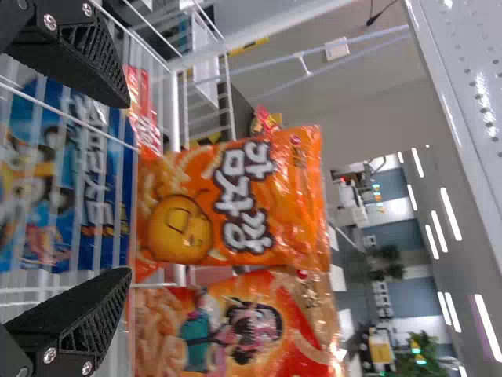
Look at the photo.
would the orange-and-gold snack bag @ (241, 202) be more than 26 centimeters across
No.
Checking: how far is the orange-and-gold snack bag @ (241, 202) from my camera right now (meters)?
Roughly 0.321 meters.
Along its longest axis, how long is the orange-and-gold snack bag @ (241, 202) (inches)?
That's around 8.0 inches.
